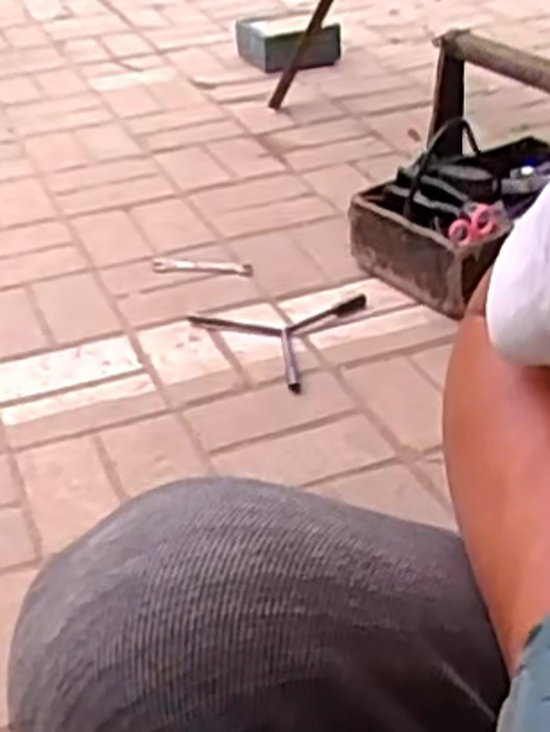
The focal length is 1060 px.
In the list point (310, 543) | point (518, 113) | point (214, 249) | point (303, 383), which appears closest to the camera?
point (310, 543)

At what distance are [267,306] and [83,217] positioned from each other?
0.474 m

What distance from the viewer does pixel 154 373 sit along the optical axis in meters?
1.320

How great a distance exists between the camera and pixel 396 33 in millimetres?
2520

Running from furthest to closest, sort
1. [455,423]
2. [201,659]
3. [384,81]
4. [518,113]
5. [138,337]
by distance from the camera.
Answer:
[384,81] → [518,113] → [138,337] → [455,423] → [201,659]

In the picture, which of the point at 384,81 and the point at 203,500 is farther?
the point at 384,81

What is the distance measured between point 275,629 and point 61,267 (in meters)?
1.370

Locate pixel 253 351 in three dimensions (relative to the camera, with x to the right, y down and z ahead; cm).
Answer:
(-2.7, -1.7, 134.7)

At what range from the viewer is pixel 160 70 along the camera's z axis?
2.586 m

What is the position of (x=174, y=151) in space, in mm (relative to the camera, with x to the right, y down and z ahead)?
(-189, -401, 2039)

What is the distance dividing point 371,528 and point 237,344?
3.390ft

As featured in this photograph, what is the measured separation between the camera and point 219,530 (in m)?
0.307

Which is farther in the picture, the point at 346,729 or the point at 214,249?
the point at 214,249

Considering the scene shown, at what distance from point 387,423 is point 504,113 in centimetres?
108.8

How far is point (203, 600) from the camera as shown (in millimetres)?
288

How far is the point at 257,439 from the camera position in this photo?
3.898 ft

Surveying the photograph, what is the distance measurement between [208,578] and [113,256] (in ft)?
4.498

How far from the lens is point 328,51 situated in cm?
224.9

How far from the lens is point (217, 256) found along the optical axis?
1.612m

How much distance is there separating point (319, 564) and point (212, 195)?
1.575 metres

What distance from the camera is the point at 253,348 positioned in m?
1.353

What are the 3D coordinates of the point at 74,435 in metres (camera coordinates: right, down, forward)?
(-0.232, 0.081, 1.220)

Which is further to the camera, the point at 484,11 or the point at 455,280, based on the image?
the point at 484,11
